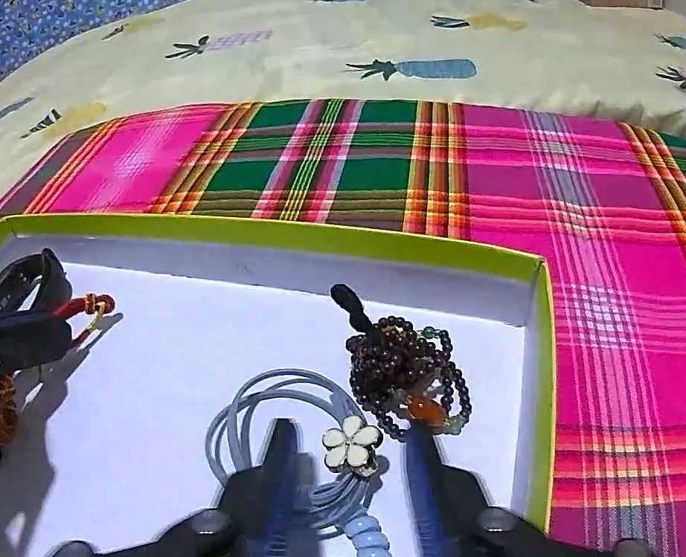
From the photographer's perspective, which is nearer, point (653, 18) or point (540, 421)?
point (540, 421)

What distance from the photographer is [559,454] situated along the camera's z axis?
4.95 inches

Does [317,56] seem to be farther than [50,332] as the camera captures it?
Yes

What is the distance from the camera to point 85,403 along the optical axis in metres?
0.156

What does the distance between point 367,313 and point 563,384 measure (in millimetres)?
77

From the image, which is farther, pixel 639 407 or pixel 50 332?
pixel 50 332

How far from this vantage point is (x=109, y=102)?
618 millimetres

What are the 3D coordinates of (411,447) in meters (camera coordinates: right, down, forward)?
(0.017, 0.042, 0.107)

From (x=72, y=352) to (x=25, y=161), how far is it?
50.8cm

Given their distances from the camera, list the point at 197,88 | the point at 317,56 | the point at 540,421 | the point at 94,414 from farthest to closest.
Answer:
1. the point at 317,56
2. the point at 197,88
3. the point at 94,414
4. the point at 540,421

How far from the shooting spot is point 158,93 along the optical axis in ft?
1.983

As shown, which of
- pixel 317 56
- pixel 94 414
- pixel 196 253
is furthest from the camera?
pixel 317 56

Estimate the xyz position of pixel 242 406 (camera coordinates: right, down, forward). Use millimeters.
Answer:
(-34, 43, 149)

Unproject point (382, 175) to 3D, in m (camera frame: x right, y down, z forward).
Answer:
(0.021, -0.055, 0.240)

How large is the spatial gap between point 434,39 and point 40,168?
58.8cm

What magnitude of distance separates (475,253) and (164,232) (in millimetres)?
127

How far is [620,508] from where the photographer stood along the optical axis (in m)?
0.109

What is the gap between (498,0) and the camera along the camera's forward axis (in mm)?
872

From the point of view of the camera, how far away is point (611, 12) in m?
0.867

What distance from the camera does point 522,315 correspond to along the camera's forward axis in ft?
0.506

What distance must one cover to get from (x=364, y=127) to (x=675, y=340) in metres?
0.212

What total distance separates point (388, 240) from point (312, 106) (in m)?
0.188

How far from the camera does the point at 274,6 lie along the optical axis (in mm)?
940
